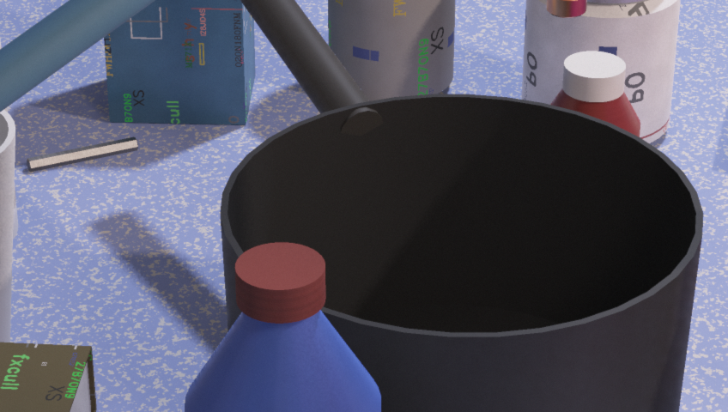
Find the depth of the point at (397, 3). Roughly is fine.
112 centimeters
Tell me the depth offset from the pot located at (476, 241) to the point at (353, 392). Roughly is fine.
-28 centimeters
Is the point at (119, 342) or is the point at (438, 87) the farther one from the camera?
the point at (438, 87)
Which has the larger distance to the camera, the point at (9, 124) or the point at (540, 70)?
the point at (540, 70)
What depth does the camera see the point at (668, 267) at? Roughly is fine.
88 centimeters
